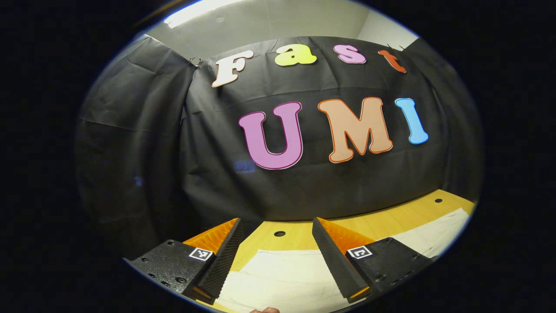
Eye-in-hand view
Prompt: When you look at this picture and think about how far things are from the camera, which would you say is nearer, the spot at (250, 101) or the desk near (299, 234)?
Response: The desk near (299, 234) is nearer.

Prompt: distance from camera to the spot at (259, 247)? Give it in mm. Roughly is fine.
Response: About 447 millimetres from the camera.

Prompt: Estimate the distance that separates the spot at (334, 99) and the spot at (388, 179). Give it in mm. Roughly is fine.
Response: That's roughly 470 millimetres.

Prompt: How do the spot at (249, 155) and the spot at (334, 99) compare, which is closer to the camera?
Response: I'd say the spot at (334, 99).

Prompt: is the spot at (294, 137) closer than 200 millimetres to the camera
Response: no

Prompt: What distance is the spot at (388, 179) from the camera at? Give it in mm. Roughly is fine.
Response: I'd estimate 472 millimetres.

